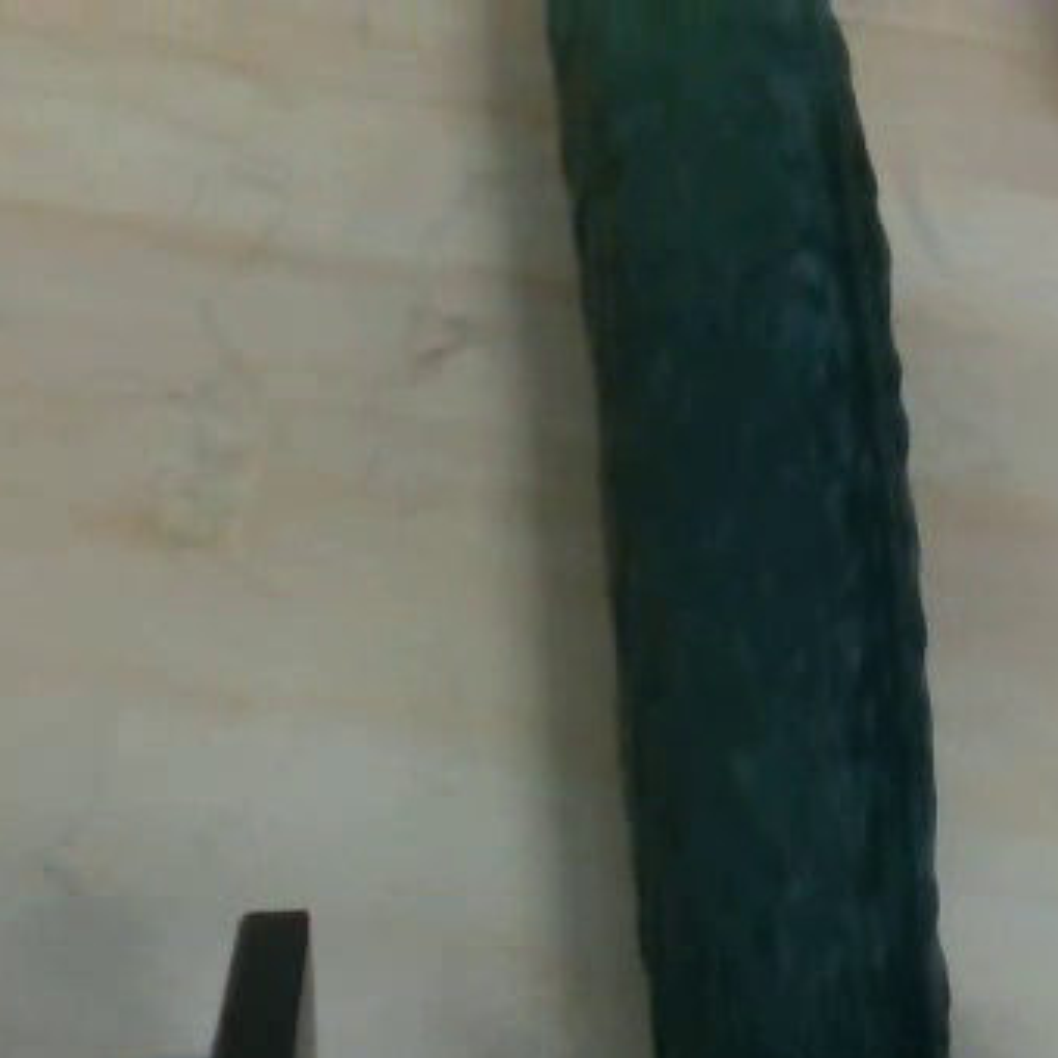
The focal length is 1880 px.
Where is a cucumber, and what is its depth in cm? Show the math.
Position in the image: (732, 247)
Opposite edges: (619, 635), (919, 605)
Apparent size = √((919 - 619)² + (635 - 605)²) = 301 px
Physical size ≈ 3.5 cm
Depth = focal length × physical size / apparent size = 1880 × 3.5 / 301 = 21.9 cm
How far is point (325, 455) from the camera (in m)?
0.26
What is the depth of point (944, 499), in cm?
26.2
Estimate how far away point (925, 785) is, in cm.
21.4
